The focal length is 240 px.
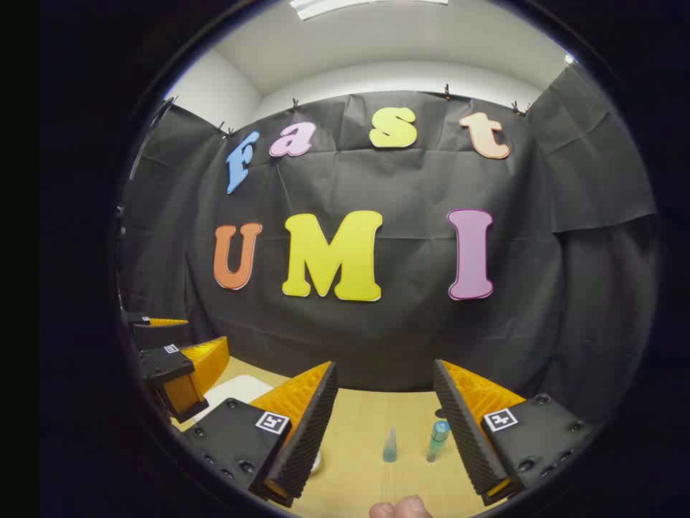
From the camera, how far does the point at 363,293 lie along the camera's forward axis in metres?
0.742

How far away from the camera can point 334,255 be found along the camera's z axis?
79.4 cm

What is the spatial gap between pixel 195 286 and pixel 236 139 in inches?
42.73

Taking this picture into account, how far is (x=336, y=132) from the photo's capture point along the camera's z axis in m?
0.908

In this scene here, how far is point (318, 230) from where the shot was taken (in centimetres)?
83.0

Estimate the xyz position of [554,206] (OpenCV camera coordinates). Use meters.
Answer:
(0.916, -0.285, 0.648)

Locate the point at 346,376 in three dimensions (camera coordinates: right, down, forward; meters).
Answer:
(-0.015, 0.495, 0.737)

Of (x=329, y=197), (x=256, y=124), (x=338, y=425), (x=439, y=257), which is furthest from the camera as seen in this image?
(x=256, y=124)

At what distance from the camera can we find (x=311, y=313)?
2.610 feet

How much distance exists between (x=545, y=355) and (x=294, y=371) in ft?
3.512

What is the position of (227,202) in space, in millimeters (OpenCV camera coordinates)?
(-679, -354, 1111)

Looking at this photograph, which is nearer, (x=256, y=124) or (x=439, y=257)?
(x=439, y=257)

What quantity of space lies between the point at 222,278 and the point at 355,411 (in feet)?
2.943

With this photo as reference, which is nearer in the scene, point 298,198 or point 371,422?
point 371,422

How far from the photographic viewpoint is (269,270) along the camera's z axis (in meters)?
0.915

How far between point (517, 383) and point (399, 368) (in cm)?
52.1

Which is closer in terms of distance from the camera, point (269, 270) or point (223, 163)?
point (269, 270)

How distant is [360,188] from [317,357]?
74.5 cm

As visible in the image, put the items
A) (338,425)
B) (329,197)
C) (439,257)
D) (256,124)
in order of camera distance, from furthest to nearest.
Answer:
(256,124) → (329,197) → (439,257) → (338,425)

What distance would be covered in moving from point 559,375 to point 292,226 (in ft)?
4.488

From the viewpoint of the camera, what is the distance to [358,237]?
77.6cm

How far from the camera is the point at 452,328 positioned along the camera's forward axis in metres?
0.653

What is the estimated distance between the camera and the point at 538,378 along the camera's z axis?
55.9 cm
